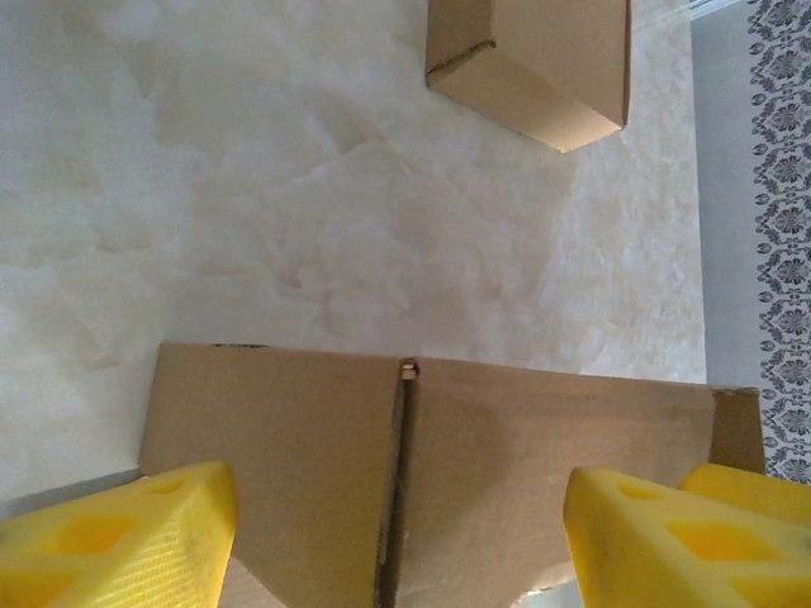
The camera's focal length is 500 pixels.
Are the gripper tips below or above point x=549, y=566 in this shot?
In the shot, the gripper tips are above point x=549, y=566.
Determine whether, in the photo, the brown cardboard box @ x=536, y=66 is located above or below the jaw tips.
The brown cardboard box @ x=536, y=66 appears above the jaw tips in the photo.
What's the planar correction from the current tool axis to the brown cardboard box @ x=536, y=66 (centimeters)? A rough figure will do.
In the end effector's frame, pointing the fingers straight at the brown cardboard box @ x=536, y=66 calls for a shift of 8 centimeters right and 7 centimeters up.
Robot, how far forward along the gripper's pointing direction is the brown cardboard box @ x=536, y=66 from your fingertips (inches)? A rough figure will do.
Moving straight along its axis, the tool tip reaches the level of the brown cardboard box @ x=536, y=66 after 10 inches.
